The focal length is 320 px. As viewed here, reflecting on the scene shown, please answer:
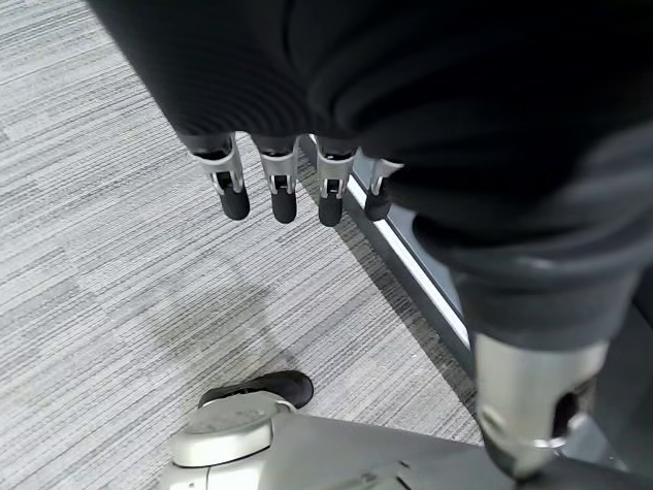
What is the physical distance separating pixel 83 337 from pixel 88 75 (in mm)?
494

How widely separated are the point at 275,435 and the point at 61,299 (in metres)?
0.503

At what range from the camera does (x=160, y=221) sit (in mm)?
596

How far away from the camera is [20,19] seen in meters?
0.659

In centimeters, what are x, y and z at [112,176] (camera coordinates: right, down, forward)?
(-38.8, -12.3, 60.6)

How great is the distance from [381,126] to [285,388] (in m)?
0.504

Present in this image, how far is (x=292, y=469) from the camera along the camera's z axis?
200mm

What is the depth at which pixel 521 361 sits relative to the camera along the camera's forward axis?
0.243 feet

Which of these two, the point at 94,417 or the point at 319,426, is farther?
the point at 94,417

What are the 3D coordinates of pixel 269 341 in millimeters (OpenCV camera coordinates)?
(-102, 174, 570)

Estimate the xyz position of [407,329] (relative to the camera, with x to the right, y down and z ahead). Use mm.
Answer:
(156, 163, 606)

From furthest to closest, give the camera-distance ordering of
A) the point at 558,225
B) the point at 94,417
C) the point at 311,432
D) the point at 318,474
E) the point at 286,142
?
the point at 94,417, the point at 311,432, the point at 318,474, the point at 286,142, the point at 558,225

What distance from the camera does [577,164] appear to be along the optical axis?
0.049m

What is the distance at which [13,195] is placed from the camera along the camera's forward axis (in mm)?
577

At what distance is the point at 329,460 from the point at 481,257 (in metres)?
0.182

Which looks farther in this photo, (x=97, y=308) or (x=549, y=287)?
(x=97, y=308)

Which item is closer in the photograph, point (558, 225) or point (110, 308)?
point (558, 225)

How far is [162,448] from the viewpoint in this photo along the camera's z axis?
1.636 feet

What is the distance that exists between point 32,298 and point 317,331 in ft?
1.548

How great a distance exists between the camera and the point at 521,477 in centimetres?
10.3

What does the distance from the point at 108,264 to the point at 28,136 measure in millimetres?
286

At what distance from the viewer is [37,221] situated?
0.570m

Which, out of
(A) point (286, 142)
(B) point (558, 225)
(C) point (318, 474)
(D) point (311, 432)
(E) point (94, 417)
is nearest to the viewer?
(B) point (558, 225)
